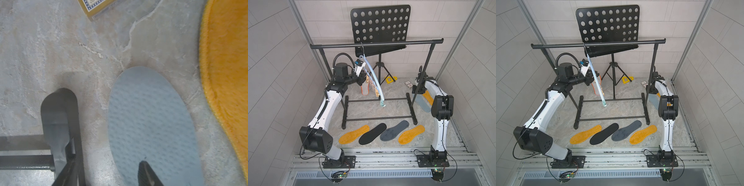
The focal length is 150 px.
Prompt: Within 20 mm, is the end effector aimed at the pale grey-blue insole at pixel (148, 117)? Return a boolean.
Response: False

Prompt: How far forward is the pale grey-blue insole at pixel (148, 117), measured from the fingertips along where the gripper points, in mm?
Response: 63

